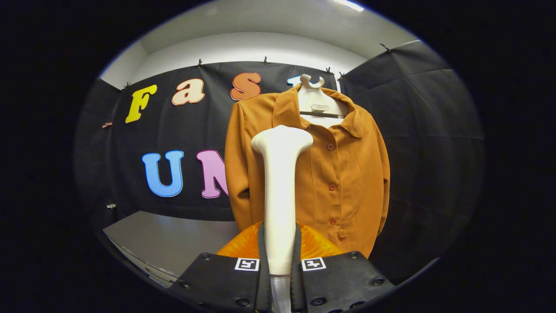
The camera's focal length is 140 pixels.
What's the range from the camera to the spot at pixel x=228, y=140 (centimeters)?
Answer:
28.7 cm
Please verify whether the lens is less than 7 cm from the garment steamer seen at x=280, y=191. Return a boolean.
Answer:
False
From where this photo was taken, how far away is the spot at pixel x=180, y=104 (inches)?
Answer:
26.1 in
